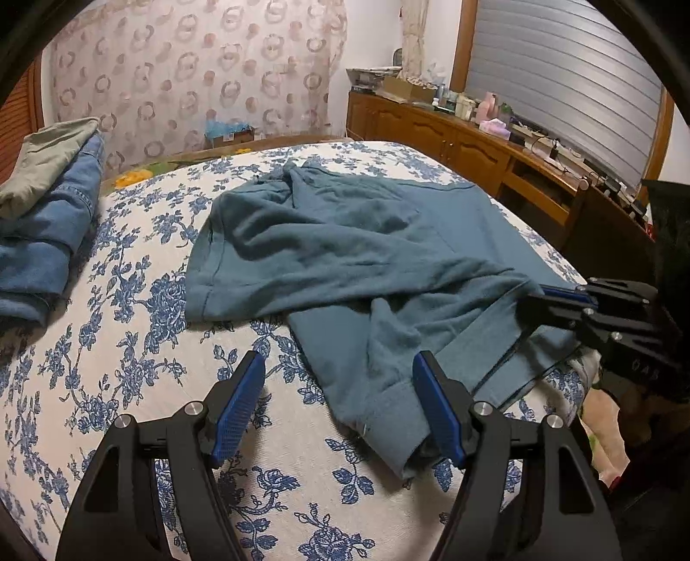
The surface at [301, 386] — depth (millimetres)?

approx. 131 mm

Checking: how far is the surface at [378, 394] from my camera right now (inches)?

approx. 4.5 in

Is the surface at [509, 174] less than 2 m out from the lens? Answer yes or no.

yes

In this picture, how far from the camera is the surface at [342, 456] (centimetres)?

approx. 10.8 cm

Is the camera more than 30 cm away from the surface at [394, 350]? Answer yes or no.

no

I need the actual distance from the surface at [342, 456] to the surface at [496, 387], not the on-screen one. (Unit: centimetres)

approx. 9.4 cm

